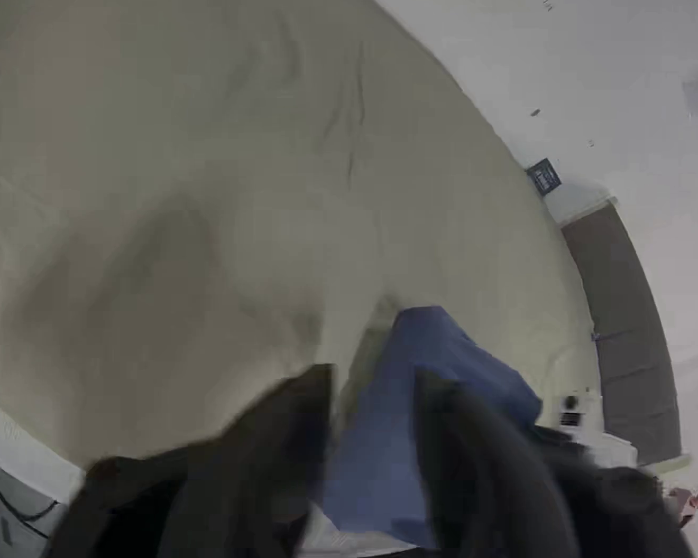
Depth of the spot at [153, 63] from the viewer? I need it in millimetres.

162

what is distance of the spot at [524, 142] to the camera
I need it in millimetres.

1008

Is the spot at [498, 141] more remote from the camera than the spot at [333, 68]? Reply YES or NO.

YES

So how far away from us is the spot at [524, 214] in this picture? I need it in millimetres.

730

